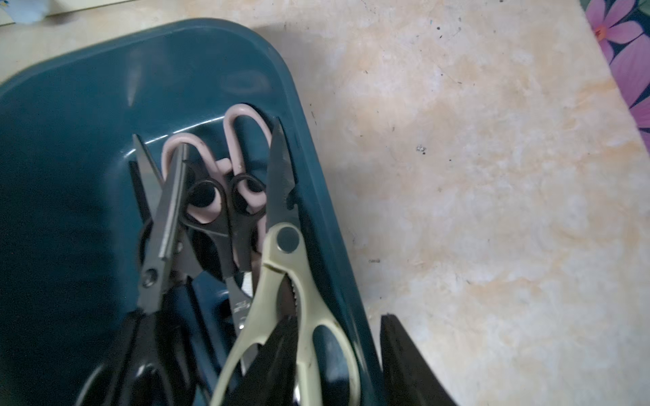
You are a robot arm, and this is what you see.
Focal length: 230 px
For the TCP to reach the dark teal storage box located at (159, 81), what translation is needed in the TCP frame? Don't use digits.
left: eleven centimetres / up: nine centimetres / forward: nine centimetres
